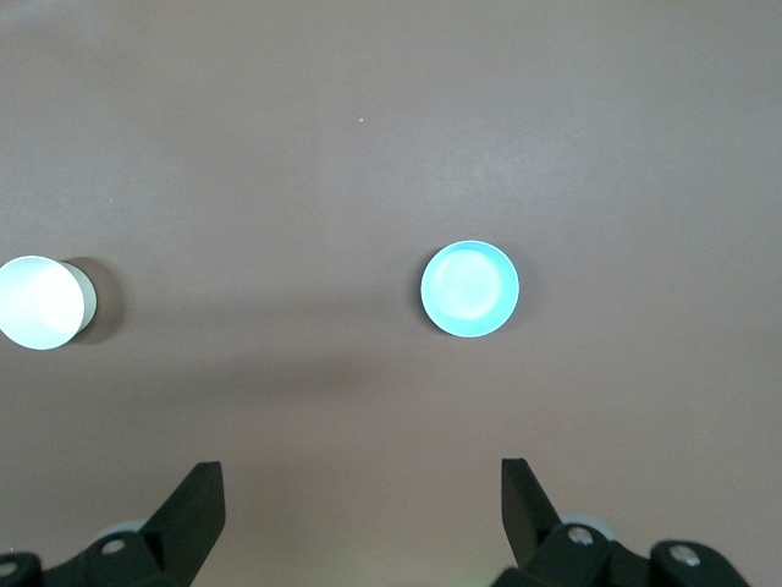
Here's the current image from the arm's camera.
> How broad is the blue bowl at pixel (471, 287)?
A. 84 mm B. 122 mm
B.
> Could you estimate how far the blue bowl at pixel (471, 287) is from the camera?
A. 323 mm B. 1182 mm C. 618 mm
C.
